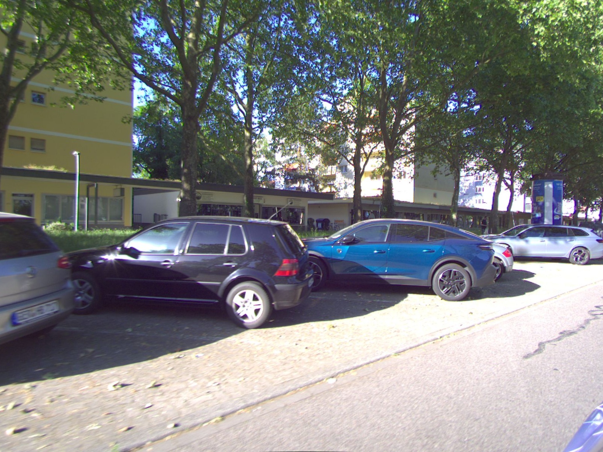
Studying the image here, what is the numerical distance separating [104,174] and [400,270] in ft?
80.0

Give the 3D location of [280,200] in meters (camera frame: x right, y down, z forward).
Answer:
(-1.82, -2.20, 33.41)

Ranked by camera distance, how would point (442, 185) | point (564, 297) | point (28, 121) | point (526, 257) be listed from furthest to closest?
point (442, 185), point (28, 121), point (526, 257), point (564, 297)

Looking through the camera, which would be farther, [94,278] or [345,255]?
[345,255]

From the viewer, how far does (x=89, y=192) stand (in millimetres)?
25160

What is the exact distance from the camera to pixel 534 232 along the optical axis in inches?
615

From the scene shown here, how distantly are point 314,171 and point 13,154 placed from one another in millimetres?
41962

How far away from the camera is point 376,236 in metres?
8.83

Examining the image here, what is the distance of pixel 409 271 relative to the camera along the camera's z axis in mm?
7229

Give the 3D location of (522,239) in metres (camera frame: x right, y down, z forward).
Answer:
(8.54, 0.50, 14.29)

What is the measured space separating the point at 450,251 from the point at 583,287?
450 cm

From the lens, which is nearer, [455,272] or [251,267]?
[251,267]

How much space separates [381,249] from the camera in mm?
7250

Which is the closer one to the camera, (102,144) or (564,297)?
(564,297)

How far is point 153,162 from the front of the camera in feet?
158

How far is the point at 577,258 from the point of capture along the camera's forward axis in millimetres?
14051

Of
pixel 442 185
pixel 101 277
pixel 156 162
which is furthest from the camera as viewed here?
pixel 442 185

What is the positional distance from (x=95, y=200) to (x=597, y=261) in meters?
24.8

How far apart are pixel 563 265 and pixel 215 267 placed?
12747mm

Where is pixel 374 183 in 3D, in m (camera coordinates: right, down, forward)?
(10.87, -6.01, 54.89)

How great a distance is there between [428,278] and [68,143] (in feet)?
82.4

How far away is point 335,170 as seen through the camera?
60845 millimetres

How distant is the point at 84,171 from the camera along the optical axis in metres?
21.5
